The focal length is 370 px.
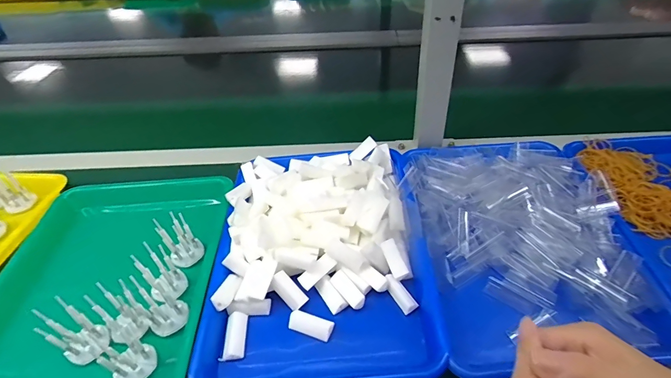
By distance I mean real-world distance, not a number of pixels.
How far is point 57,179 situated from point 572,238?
70.8cm

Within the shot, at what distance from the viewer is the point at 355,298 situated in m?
0.41

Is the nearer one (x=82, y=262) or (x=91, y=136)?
(x=82, y=262)

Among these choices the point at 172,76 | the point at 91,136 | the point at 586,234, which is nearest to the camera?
the point at 586,234

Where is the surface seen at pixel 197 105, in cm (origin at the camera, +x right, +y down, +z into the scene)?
(-42.4, -26.0, 117.0)

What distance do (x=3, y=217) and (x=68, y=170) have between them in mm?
98

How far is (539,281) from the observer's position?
1.304ft

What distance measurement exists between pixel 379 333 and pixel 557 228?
0.24 metres

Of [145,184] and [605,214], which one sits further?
[145,184]

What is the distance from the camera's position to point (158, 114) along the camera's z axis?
3.727 feet

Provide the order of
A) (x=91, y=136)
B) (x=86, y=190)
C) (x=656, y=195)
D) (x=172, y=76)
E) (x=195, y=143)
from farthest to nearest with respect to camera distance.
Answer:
(x=172, y=76) → (x=195, y=143) → (x=91, y=136) → (x=86, y=190) → (x=656, y=195)

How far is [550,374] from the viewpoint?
9.40 inches

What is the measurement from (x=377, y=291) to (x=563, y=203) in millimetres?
249

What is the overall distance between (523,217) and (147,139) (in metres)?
1.06

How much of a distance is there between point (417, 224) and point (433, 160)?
0.413 ft

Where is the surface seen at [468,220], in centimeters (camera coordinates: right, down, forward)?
(16.7, 3.9, 45.4)

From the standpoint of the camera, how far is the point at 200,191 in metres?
0.55

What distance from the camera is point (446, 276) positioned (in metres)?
0.42

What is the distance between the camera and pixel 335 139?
50.18 inches

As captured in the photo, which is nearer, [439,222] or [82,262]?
[439,222]

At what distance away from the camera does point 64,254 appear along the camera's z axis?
0.51 metres

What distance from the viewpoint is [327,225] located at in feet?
1.50

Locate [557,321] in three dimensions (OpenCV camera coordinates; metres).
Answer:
(0.233, 0.138, 0.377)
